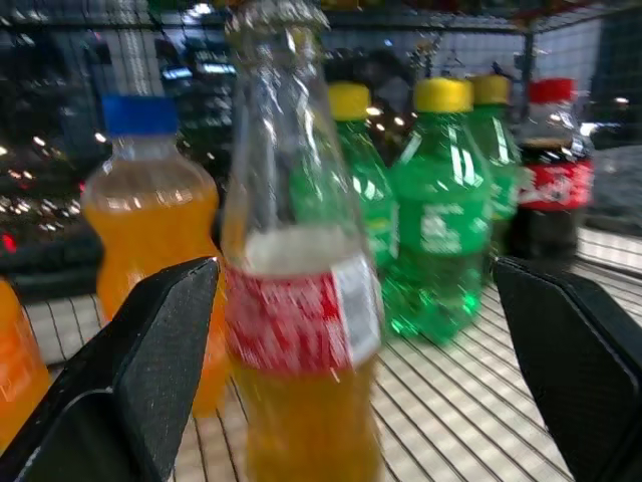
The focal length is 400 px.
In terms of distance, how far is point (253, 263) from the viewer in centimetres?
12.8

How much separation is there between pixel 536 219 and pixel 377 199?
0.16 metres

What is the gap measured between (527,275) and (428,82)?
0.612ft

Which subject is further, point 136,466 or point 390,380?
point 390,380

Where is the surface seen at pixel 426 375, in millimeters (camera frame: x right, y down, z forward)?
(67, 86, 254)

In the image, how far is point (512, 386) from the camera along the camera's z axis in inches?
9.28

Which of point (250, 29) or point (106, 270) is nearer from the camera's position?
point (250, 29)

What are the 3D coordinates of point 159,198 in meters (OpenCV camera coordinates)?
(-0.072, -0.019, 0.178)

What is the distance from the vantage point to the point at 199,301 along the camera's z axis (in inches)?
3.55

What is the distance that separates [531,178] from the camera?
1.046 feet

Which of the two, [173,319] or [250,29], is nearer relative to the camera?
[173,319]

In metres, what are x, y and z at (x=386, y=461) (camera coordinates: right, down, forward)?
(0.031, 0.107, 0.191)

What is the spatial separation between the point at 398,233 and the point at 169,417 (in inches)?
8.05

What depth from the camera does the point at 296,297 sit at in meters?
0.13

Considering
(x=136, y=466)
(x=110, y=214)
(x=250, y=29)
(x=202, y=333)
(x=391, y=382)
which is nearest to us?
(x=136, y=466)

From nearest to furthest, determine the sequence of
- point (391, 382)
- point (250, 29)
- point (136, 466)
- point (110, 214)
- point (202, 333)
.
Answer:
point (136, 466), point (202, 333), point (250, 29), point (110, 214), point (391, 382)

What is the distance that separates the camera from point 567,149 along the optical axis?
311 mm

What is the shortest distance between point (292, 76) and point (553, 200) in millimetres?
271

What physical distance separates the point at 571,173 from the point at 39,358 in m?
0.38

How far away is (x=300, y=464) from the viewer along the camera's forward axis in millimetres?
150

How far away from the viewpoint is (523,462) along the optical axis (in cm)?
18.4

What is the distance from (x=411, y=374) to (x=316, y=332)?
0.499 feet

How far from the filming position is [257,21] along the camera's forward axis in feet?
0.41
